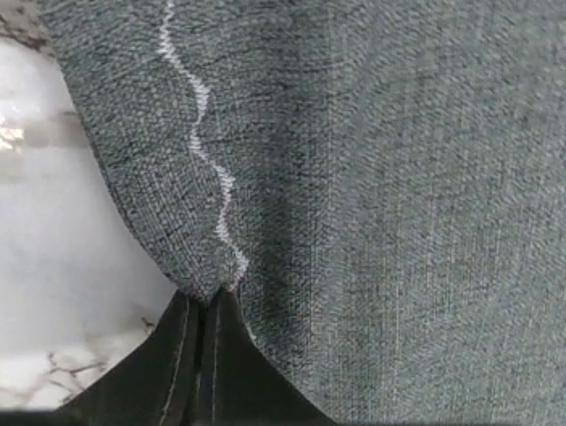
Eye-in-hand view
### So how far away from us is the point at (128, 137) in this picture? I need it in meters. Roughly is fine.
Roughly 0.12 m

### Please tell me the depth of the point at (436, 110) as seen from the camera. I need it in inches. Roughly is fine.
Roughly 6 in

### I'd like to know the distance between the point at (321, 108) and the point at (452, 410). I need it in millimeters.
Roughly 106 mm

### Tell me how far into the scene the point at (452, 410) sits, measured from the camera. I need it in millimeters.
Roughly 188 mm

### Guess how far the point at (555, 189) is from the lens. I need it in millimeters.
Roughly 158 mm

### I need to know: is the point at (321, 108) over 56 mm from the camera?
Yes

